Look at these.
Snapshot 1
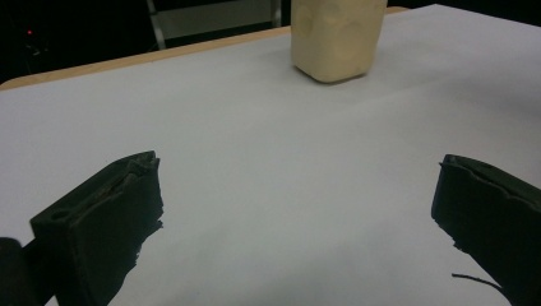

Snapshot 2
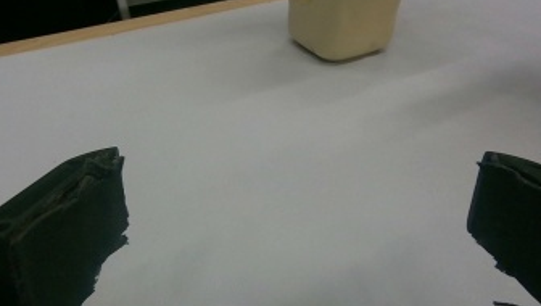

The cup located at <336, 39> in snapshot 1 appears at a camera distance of 283 millimetres.
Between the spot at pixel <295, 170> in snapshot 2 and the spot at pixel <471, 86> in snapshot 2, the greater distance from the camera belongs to the spot at pixel <471, 86> in snapshot 2.
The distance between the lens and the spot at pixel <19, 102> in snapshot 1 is 306 millimetres.
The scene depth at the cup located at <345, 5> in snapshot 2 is 283 millimetres.
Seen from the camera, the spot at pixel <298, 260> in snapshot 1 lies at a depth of 161 millimetres.
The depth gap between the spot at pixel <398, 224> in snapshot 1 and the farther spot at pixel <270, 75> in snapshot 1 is 166 millimetres.
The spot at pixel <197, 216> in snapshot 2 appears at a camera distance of 191 millimetres.
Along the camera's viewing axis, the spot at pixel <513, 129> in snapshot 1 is 252 millimetres out.
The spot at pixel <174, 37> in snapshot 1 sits 1613 millimetres from the camera.
